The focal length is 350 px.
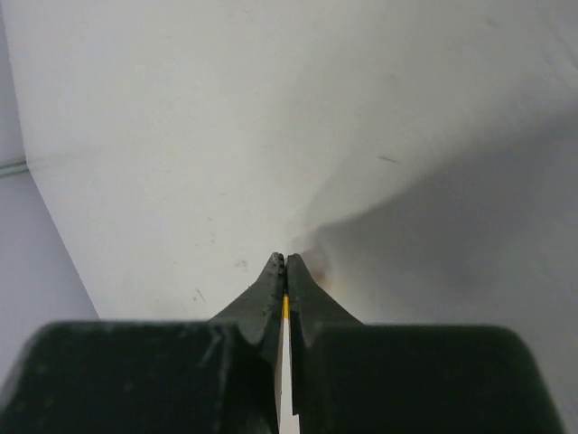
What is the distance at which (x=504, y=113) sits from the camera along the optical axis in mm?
92

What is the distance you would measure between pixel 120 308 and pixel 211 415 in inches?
24.08

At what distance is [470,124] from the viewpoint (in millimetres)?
99

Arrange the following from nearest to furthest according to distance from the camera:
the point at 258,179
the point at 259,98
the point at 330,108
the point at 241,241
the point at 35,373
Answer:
the point at 35,373, the point at 330,108, the point at 259,98, the point at 258,179, the point at 241,241

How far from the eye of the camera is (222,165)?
20.0cm

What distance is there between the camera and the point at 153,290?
391mm

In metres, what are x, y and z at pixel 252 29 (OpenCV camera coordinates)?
(-0.016, -0.081, 0.148)

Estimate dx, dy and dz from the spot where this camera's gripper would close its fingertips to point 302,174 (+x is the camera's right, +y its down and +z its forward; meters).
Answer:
(0.007, -0.037, 0.006)

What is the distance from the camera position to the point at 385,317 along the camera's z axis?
148mm

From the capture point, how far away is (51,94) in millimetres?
433

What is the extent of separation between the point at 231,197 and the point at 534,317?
0.15m

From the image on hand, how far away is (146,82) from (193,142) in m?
0.06

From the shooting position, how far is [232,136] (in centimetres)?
18.5

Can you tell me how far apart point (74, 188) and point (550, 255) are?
584 millimetres

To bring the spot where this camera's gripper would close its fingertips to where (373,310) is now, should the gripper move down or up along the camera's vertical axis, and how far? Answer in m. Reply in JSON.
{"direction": "down", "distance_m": 0.022}

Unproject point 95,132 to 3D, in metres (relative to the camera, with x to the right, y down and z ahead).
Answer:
(-0.200, -0.089, 0.357)

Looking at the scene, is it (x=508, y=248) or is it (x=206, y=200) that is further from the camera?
(x=206, y=200)

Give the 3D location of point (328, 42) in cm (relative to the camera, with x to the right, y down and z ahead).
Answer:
(1.3, -6.3, 12.4)

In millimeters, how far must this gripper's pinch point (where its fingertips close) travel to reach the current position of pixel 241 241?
70

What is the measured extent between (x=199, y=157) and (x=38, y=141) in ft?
1.83

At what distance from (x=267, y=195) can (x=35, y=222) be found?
877mm

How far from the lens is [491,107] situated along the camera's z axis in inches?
3.68

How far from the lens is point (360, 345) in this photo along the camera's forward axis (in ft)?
0.11

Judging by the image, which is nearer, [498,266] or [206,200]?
[498,266]

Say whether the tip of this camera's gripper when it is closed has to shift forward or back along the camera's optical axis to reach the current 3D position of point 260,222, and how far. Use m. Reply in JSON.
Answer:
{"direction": "forward", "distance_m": 0.043}

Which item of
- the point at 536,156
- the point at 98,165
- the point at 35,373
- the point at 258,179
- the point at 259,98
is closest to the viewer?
the point at 35,373
